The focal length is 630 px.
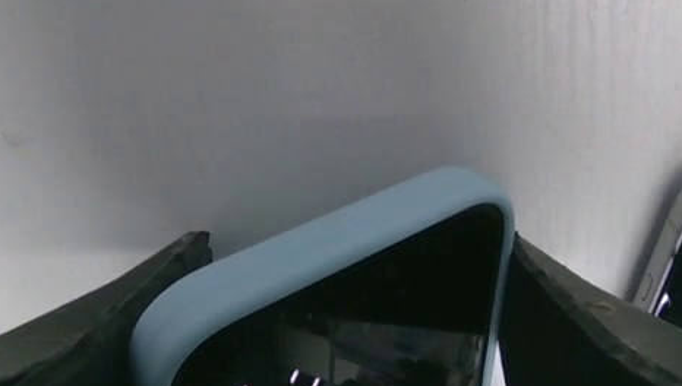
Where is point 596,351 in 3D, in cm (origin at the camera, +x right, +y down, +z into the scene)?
(3.7, 2.3, 9.1)

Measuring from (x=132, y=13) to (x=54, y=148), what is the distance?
0.04 metres

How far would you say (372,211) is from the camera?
124 millimetres

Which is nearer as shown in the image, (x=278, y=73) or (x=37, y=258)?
(x=278, y=73)

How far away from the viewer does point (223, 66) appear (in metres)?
0.13

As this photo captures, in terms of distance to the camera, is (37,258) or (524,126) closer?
(524,126)

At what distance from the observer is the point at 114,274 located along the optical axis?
0.15 m

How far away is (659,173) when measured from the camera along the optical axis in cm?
13.7

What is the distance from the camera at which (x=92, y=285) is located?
0.16 m

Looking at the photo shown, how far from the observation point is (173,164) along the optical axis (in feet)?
0.46

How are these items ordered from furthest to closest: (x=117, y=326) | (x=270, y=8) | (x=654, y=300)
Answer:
1. (x=654, y=300)
2. (x=270, y=8)
3. (x=117, y=326)

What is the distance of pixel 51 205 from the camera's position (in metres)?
0.15

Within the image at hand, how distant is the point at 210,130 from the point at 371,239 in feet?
0.15

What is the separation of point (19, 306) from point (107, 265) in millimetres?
28

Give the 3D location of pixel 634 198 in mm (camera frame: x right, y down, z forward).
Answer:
(66, 1, 140)

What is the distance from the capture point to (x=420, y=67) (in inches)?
5.00

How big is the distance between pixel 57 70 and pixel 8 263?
0.05 meters

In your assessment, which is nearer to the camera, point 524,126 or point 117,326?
point 117,326

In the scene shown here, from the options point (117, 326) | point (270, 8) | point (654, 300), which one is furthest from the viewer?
point (654, 300)

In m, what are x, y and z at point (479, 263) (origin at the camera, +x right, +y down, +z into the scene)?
(0.028, 0.014, 0.131)

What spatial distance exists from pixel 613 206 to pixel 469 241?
39 millimetres

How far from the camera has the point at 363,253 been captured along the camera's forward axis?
11.5 centimetres

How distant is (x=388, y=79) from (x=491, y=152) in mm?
28
